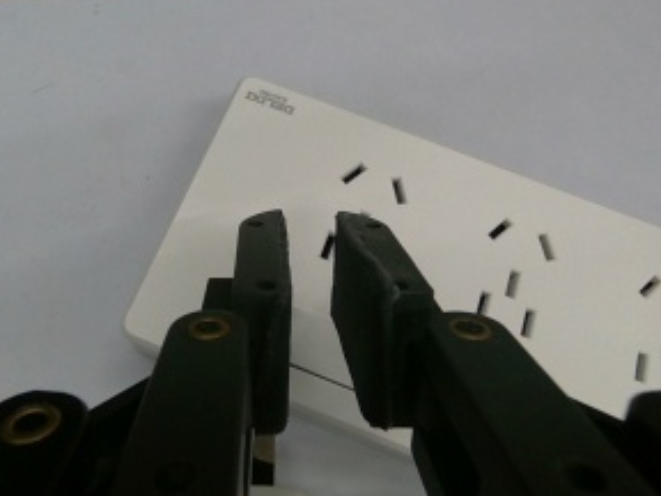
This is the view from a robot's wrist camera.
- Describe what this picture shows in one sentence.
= A black two-finger gripper is positioned over a white electrical socket panel with dark slots, lying on a plain pale grey surface.
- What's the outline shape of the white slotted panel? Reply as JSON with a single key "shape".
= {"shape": "rectangle with rounded corners"}
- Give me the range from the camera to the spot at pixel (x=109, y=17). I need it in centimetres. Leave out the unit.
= 17.5
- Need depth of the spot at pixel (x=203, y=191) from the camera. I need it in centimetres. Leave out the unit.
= 13.4
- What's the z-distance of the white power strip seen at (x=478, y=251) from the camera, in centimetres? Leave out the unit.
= 14.1
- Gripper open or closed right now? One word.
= Open
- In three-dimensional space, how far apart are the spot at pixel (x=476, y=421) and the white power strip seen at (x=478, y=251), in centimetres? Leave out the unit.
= 8.7
